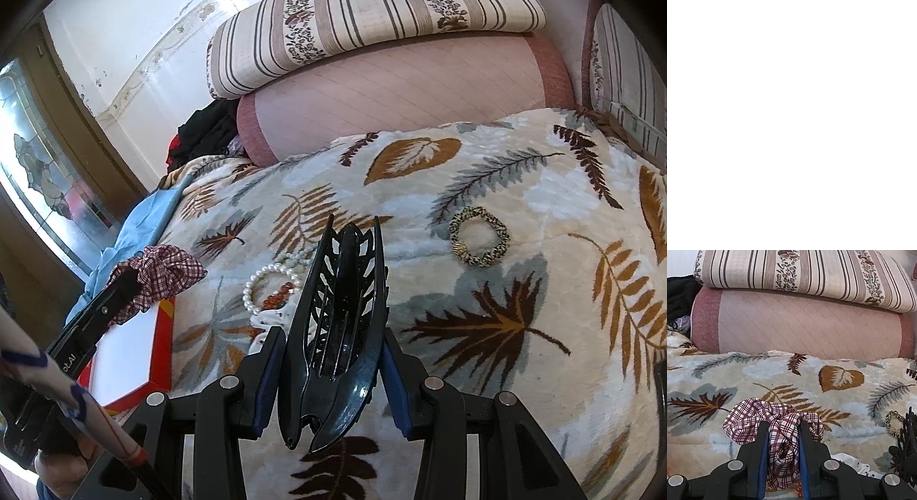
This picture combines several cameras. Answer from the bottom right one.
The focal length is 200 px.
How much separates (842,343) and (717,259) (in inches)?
17.64

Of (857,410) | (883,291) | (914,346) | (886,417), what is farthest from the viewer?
(914,346)

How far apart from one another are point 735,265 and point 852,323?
0.387 m

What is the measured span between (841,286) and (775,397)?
0.368 m

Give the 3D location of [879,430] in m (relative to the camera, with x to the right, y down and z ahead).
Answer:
(0.156, 0.098, 0.317)

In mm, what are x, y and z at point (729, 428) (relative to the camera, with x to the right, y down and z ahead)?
(-47, 40, 138)

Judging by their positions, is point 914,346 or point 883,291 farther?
point 914,346

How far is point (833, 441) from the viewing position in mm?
280

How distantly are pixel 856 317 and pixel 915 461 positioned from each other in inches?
20.44

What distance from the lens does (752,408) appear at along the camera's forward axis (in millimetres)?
140

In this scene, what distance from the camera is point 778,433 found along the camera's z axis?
4.18 inches

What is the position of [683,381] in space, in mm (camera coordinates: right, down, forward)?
(-219, 13, 356)

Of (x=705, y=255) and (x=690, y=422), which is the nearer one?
(x=690, y=422)

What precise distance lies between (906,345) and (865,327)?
206 millimetres

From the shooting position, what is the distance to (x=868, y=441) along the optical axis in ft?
0.957

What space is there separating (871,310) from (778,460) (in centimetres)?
62.2

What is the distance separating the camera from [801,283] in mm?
487

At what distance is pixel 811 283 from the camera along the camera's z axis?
19.32 inches

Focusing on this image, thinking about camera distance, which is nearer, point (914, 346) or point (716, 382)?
point (716, 382)

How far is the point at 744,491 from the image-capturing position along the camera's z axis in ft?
0.212

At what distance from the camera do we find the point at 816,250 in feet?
1.756

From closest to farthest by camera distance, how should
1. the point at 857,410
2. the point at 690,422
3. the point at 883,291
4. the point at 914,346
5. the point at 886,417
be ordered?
the point at 690,422
the point at 886,417
the point at 857,410
the point at 883,291
the point at 914,346

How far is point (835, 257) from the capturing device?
1.768 feet
